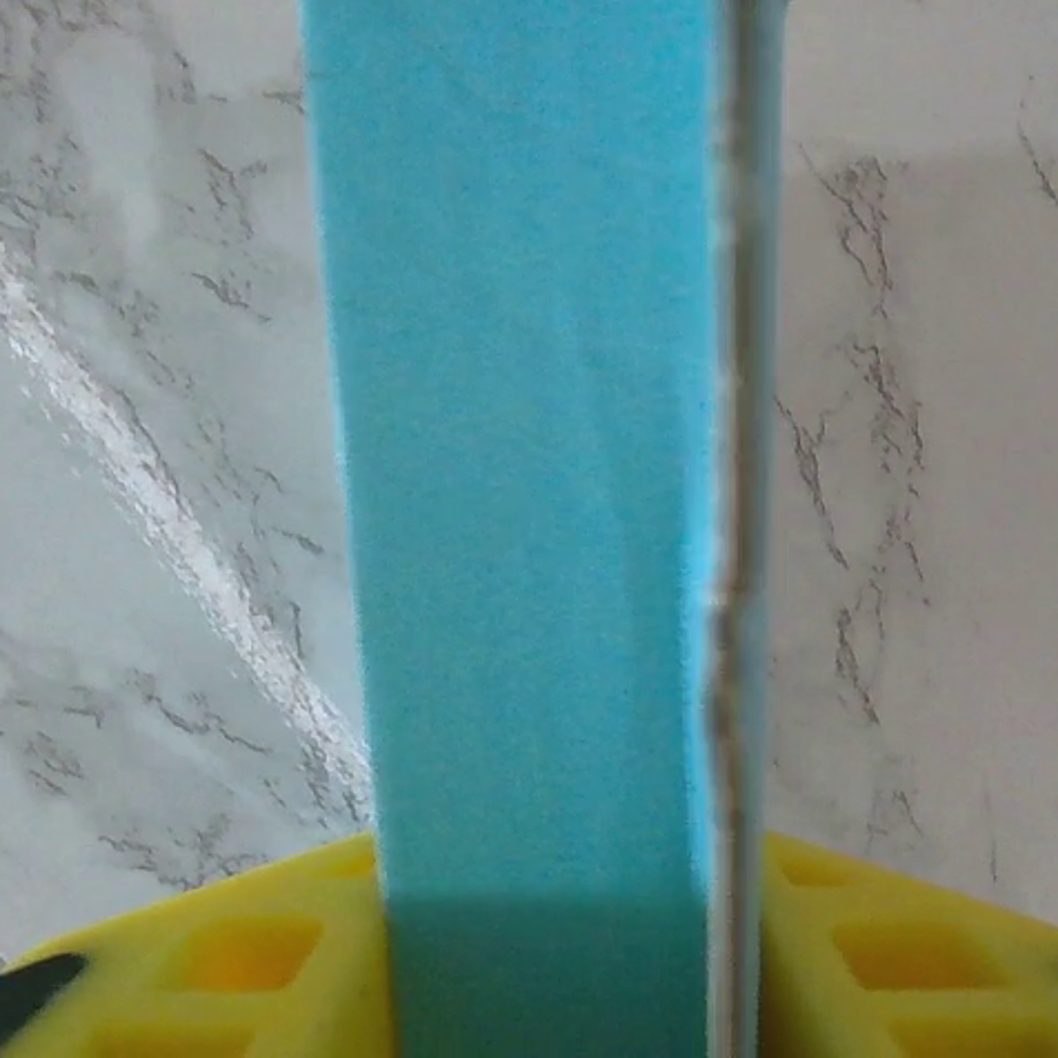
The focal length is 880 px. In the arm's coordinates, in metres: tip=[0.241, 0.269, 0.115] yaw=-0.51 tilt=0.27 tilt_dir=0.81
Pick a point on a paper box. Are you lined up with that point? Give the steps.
Paper box: pixel (521, 438)
Going straight down, the gripper lands at: (580, 869)
Error right in the image: about -0.006 m
Error up in the image: about 0.047 m
Image right, in the arm's axes = (cos(yaw), sin(yaw)) = (cos(-0.51), sin(-0.51)) = (0.873, -0.488)
Image up, in the arm's axes = (-sin(yaw), cos(yaw)) = (0.488, 0.873)
Move = error right * image right + error up * image up = -0.006 * (0.873, -0.488) + 0.047 * (0.488, 0.873) = (0.018, 0.044) m
Goal = tip + move = (0.241, 0.269) + (0.018, 0.044) = (0.259, 0.313) m
Length of the move = sqrt(0.018^2 + 0.044^2) = 0.048 m
Lined up (within 0.02 m)? 0.048 >= 0.02, so no
